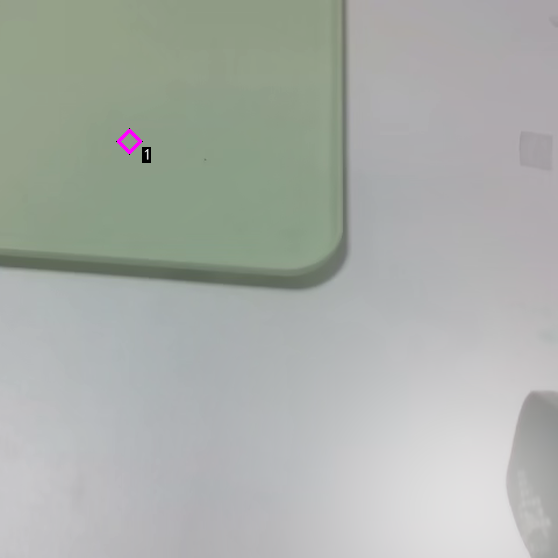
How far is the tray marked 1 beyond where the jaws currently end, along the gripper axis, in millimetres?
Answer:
352 mm
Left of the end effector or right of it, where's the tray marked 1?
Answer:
Left
